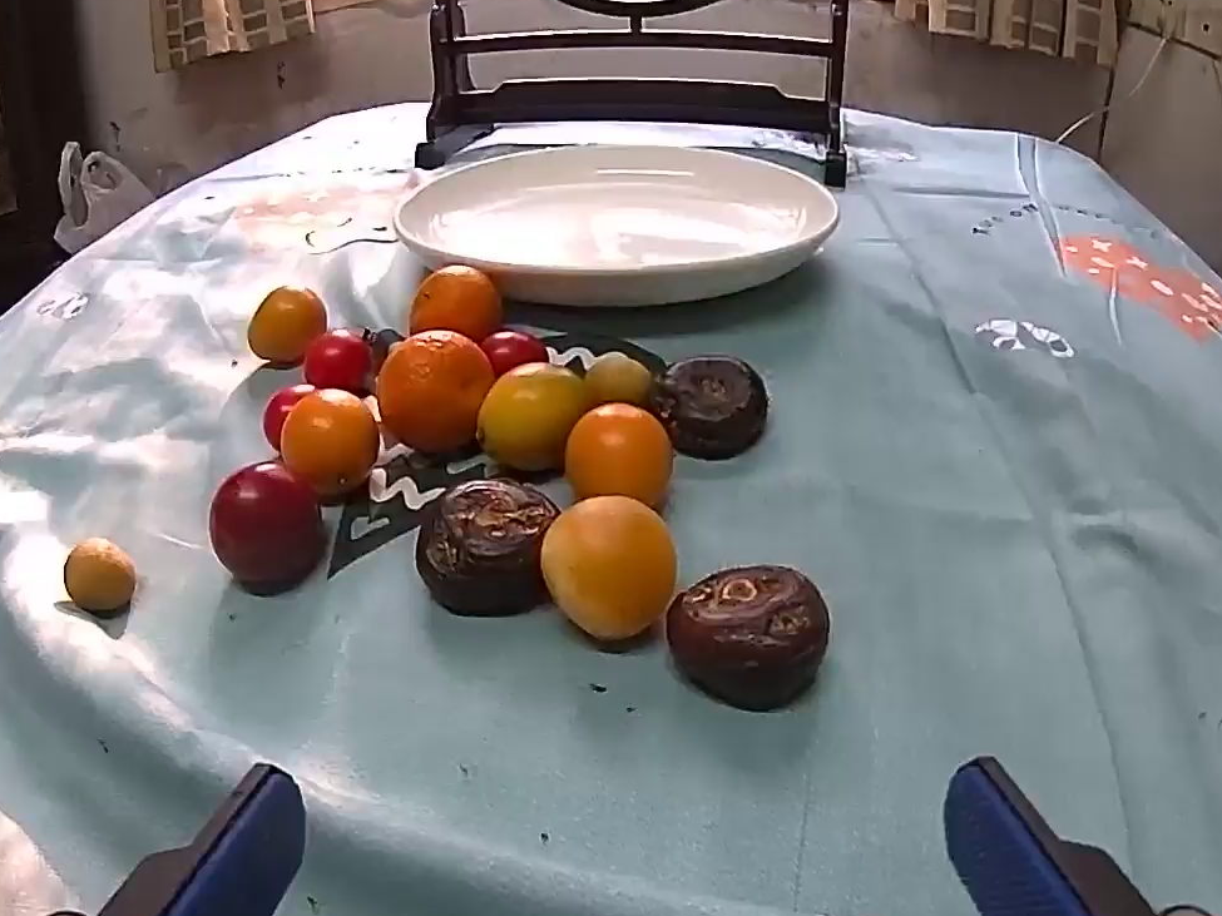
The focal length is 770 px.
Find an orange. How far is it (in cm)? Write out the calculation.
Location: (433, 384)
Opposite edges: (411, 447), (451, 330)
Size in the image = √((451 - 411)² + (447 - 330)²) = 124 px
Actual size ≈ 4.6 cm
Depth = focal length × actual size / size in the image = 770 × 4.6 / 124 = 28.6 cm
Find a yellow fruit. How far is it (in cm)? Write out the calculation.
Location: (607, 553)
Opposite edges: (572, 506), (651, 625)
Size in the image = √((651 - 572)² + (625 - 506)²) = 143 px
Actual size ≈ 3.9 cm
Depth = focal length × actual size / size in the image = 770 × 3.9 / 143 = 21.0 cm
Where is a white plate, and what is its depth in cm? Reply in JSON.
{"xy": [592, 224], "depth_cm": 45.4}
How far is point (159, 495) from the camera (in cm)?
27.6
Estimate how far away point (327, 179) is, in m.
0.562
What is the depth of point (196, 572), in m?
0.244
